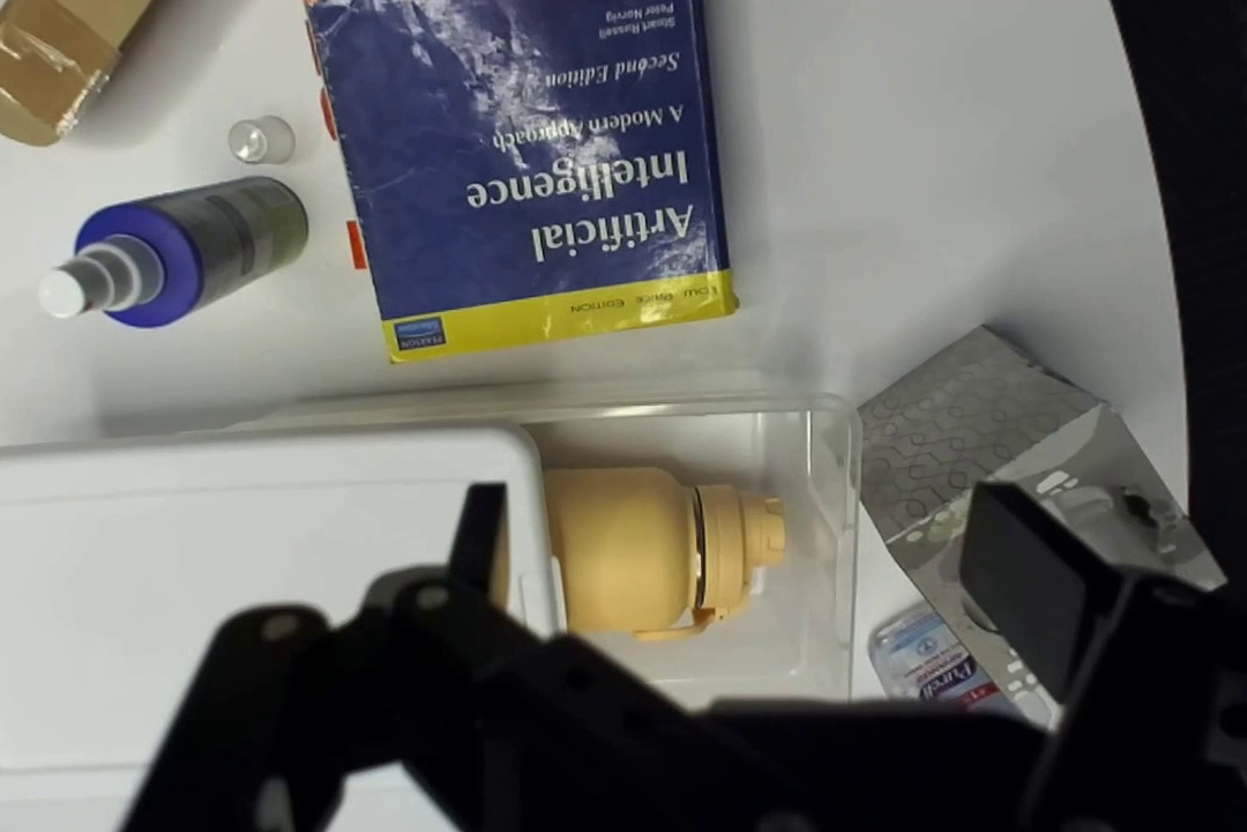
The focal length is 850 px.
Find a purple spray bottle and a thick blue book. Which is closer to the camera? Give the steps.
Purple spray bottle: pixel (198, 247), depth ≈ 33.7 cm
Thick blue book: pixel (532, 173), depth ≈ 40.9 cm
Comparison: 33.7 < 40.9
Answer: purple spray bottle
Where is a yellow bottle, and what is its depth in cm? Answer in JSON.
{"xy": [625, 548], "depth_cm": 45.6}
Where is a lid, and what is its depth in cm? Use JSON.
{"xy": [118, 614], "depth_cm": 40.2}
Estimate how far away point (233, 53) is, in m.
0.441
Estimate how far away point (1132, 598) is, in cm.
11.5
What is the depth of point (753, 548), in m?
0.475
